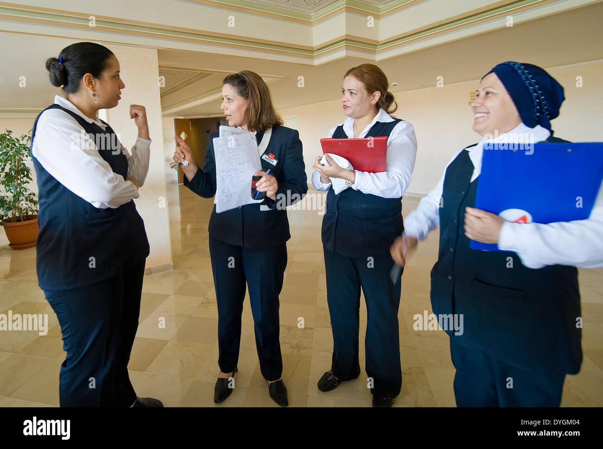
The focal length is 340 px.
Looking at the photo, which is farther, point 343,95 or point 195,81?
point 195,81

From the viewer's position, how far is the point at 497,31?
172 inches

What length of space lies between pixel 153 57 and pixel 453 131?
282 inches

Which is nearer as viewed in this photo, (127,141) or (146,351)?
(146,351)

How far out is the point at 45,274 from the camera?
54.2 inches

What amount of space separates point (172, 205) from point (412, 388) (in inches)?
349

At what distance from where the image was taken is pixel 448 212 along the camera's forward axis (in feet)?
4.25

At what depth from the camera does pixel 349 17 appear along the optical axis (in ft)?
16.2

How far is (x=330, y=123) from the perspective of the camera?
38.6 feet

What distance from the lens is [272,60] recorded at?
207 inches

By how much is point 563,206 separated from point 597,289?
3712 millimetres

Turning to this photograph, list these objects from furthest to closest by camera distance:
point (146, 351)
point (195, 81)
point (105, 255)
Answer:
1. point (195, 81)
2. point (146, 351)
3. point (105, 255)

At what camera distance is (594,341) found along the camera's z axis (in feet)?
8.82

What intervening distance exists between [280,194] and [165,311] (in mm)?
2207

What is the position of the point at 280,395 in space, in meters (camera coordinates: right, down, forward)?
(-0.13, 1.03, 2.07)

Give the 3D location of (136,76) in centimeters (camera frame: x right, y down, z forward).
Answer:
(-190, -171, 396)

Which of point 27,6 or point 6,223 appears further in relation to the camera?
point 6,223

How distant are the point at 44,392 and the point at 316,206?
25.1 ft

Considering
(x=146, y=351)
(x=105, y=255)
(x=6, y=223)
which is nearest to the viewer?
(x=105, y=255)

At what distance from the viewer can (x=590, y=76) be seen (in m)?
6.41

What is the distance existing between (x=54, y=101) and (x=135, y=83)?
291 cm

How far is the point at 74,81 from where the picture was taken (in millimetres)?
1428

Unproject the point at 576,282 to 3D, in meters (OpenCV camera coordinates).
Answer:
(0.89, 0.19, 1.11)
